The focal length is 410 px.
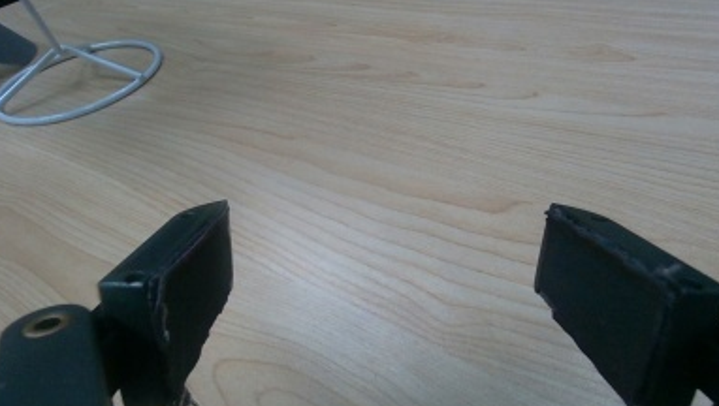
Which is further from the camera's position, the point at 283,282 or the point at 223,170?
the point at 223,170

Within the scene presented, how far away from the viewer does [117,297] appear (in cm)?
6.1

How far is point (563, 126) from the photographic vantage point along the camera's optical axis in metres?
0.231

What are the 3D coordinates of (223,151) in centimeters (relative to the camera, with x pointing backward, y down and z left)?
(-24.7, -3.2, 8.3)

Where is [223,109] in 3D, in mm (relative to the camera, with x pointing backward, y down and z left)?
(-282, -65, 95)

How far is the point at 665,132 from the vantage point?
219 mm

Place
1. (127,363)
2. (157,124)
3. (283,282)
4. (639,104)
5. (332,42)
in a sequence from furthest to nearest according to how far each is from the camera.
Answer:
1. (332,42)
2. (157,124)
3. (639,104)
4. (283,282)
5. (127,363)

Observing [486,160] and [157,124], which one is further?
[157,124]

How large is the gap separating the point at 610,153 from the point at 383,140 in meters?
0.118

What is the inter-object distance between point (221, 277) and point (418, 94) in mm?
212

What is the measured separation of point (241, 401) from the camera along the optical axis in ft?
0.458

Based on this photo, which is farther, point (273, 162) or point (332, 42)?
point (332, 42)

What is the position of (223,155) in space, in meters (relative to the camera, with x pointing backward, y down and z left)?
(-0.245, -0.029, 0.083)

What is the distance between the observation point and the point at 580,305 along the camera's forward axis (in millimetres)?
85

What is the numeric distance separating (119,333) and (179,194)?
17.3cm

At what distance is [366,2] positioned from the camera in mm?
402

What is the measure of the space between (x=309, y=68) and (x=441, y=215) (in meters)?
0.179

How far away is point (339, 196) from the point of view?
0.685 ft

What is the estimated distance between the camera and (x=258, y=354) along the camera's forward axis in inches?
5.96

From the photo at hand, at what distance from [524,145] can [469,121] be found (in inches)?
1.41

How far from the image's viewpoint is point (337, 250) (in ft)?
0.602

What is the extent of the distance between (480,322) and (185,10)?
1.511 ft

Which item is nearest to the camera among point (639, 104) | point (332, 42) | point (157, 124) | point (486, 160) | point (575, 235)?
point (575, 235)
